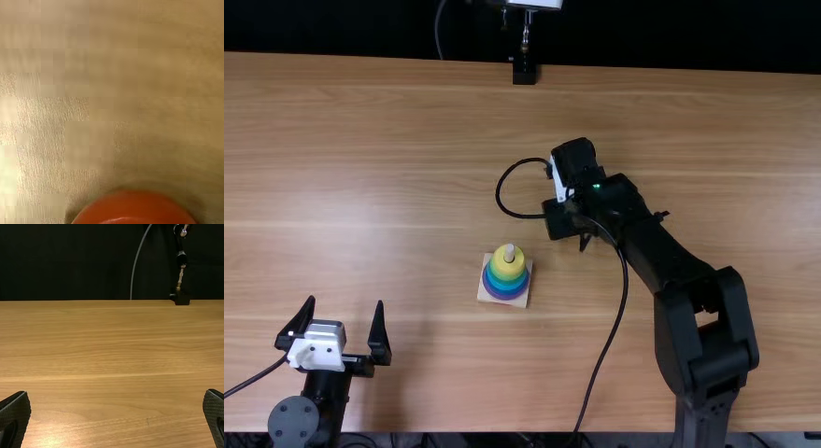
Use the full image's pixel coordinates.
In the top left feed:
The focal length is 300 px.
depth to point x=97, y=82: 0.092 metres
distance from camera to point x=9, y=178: 0.098 metres
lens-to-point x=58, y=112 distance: 0.094 metres
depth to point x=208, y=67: 0.088 metres
